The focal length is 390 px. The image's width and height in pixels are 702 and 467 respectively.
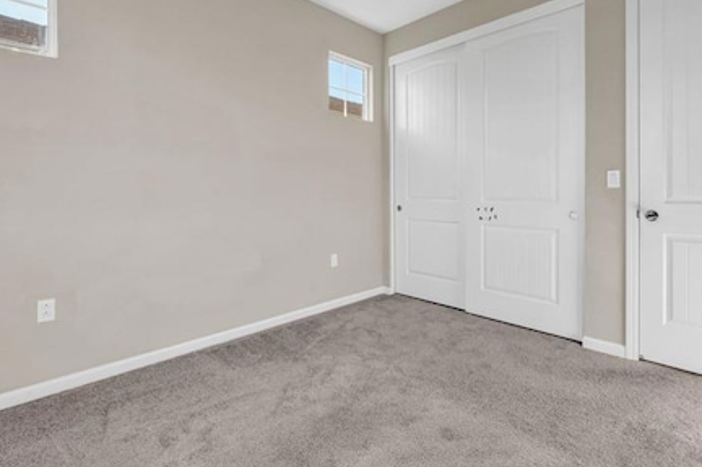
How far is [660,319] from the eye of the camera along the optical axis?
2.38 meters

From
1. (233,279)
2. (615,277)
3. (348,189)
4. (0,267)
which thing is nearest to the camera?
(0,267)

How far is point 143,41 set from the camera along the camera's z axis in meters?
2.46

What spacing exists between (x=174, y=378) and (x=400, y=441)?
1.43m

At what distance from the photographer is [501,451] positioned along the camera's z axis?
1711 millimetres

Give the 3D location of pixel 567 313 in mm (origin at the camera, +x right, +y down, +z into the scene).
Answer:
(1598, 566, 2861)

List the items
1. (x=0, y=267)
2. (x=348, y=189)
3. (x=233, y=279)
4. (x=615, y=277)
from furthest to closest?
1. (x=348, y=189)
2. (x=233, y=279)
3. (x=615, y=277)
4. (x=0, y=267)

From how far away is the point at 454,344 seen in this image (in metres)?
2.86

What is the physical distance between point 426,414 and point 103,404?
166 centimetres

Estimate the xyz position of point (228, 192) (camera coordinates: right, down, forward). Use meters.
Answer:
(-0.90, -0.32, 2.96)

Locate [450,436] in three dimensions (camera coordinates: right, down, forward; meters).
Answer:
(0.45, 0.89, 1.82)

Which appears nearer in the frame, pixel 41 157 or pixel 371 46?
pixel 41 157

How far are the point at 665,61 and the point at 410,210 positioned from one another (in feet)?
7.72

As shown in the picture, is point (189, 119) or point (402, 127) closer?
point (189, 119)

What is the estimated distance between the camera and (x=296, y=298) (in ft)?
11.4

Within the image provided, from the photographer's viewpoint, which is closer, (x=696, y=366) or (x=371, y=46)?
(x=696, y=366)

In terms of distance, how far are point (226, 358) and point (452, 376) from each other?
4.78 feet

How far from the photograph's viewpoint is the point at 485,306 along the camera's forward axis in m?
3.39

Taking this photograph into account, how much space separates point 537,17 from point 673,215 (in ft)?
5.55

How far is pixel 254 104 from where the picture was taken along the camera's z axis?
3022 mm

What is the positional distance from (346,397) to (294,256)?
148 cm

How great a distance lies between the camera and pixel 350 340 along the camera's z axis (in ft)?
9.76

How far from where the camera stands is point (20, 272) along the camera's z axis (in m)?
2.19
